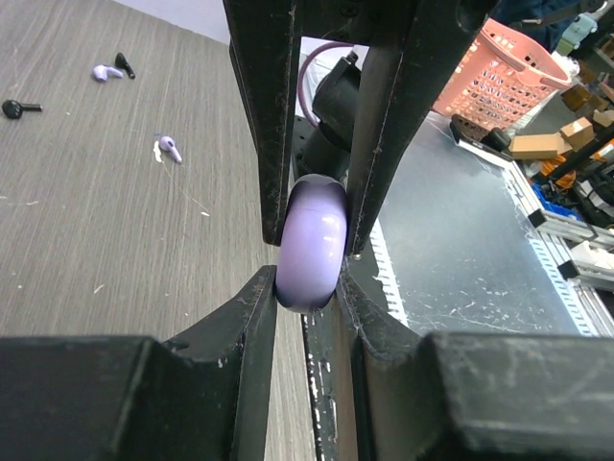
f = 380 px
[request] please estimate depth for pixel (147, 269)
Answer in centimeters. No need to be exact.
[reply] about 32cm
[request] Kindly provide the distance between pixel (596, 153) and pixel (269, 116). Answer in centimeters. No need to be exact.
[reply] about 341cm
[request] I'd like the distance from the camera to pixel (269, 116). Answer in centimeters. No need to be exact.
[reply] about 10cm
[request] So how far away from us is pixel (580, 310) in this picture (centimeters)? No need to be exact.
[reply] about 60cm
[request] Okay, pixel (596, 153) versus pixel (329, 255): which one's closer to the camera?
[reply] pixel (329, 255)
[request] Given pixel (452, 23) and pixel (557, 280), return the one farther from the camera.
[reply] pixel (557, 280)
